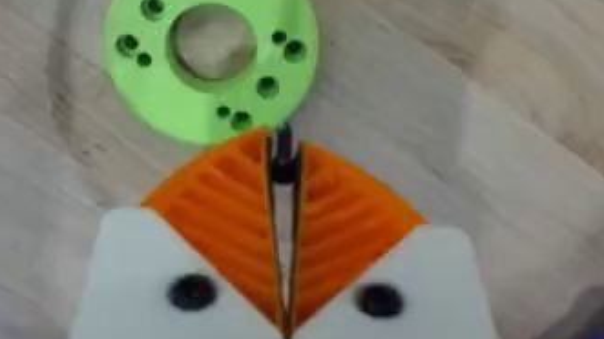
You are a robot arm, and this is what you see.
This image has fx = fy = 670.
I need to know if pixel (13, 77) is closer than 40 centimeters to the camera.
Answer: Yes.
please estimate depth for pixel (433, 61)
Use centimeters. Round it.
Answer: That's 30 centimeters.
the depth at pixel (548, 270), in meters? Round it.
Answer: That's 0.35 meters.
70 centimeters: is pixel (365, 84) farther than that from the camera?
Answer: No.
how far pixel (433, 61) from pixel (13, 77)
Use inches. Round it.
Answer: I get 7 inches.
